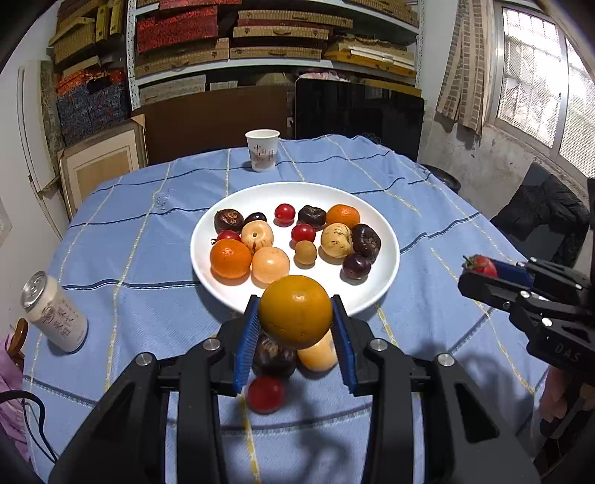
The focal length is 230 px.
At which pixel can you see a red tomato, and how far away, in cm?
(265, 394), 14.9 cm

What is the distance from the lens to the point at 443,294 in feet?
0.819

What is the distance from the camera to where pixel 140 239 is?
11.99 inches

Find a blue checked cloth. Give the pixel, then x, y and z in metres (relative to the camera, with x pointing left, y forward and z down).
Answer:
(149, 242), at (0.223, 0.302, -0.005)

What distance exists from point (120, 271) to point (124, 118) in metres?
1.267

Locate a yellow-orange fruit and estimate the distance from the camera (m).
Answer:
(296, 311), 0.095 m

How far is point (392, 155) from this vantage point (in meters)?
0.565

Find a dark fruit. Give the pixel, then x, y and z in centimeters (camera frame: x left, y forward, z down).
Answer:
(273, 356), at (1.7, 17.8, 9.4)

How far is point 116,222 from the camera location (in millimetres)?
339

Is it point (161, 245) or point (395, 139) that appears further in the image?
point (395, 139)

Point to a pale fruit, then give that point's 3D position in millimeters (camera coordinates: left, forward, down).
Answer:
(320, 356), at (-21, 171, 90)

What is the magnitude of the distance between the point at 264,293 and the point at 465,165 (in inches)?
67.19

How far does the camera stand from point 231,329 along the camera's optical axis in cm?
9.0

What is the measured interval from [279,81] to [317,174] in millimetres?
1025

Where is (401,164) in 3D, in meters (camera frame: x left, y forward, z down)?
(-0.291, 0.544, -0.221)

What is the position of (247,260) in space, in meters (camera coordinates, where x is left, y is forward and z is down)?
(0.050, 0.239, 0.015)

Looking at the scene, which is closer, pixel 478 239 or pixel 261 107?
pixel 478 239

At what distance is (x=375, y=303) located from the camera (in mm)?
244

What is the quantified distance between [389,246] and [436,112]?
5.482 feet

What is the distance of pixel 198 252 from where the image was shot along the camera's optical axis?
0.812 ft

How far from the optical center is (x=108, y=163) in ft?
2.940

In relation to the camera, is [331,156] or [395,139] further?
[395,139]

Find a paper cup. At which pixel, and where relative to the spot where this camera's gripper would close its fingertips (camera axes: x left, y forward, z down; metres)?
(262, 149), offset (0.065, 0.312, -0.234)
